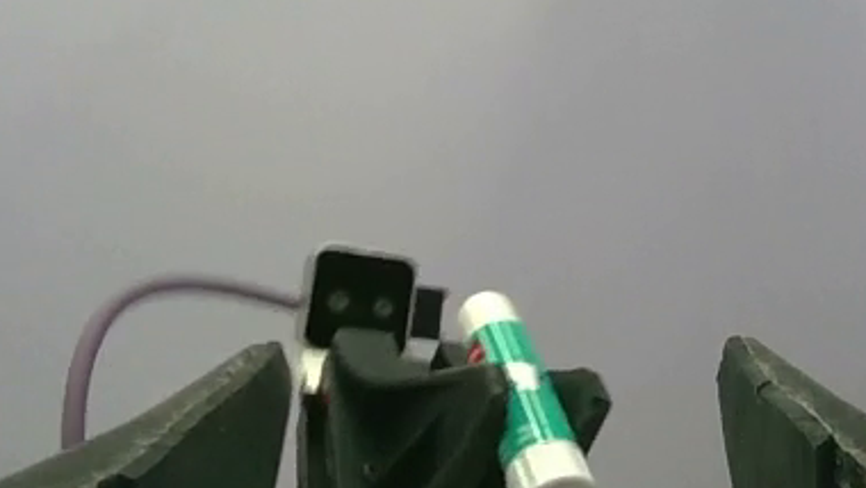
To be level with the glue stick at (x=548, y=477), the gripper must still advance 1.0 centimetres.
To be in line with the glue stick at (x=548, y=477), the fingertips should slide 0.8 centimetres to the right.
